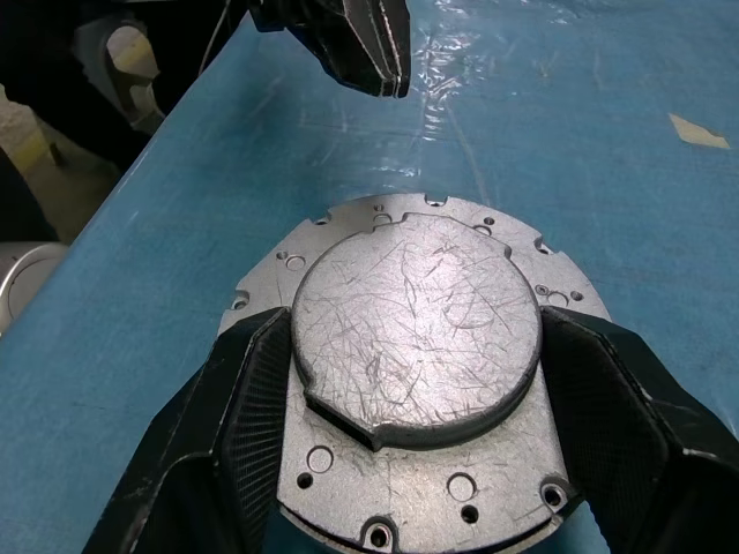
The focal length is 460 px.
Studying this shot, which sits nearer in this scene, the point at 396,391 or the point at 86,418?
the point at 396,391

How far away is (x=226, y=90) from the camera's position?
0.266 meters

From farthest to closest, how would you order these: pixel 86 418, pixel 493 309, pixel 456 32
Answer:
pixel 456 32 → pixel 86 418 → pixel 493 309

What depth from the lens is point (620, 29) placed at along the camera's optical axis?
0.331 m

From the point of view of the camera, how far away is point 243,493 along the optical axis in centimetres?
6.7

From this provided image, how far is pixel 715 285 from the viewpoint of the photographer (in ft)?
0.599

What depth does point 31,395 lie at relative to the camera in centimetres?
14.6

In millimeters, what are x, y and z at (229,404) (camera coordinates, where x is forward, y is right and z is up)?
(67, -20, -19)

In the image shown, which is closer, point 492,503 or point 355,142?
point 492,503

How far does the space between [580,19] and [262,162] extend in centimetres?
27.7

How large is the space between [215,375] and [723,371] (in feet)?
0.565

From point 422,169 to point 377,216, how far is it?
107mm

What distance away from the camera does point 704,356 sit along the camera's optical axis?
6.38 inches

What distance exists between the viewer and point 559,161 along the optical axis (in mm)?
231

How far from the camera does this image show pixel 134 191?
0.686ft

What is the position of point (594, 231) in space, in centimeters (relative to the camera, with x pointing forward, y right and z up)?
(20.0, 10.0, 2.0)

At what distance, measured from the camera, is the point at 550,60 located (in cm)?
29.8

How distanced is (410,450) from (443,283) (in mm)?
37

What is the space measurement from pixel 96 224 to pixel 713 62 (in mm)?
385

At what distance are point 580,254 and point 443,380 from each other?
0.131m

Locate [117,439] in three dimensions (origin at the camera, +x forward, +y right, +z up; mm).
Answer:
(138, -76, -50)

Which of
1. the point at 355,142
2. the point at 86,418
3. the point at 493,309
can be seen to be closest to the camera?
the point at 493,309

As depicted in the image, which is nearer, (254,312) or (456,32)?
(254,312)
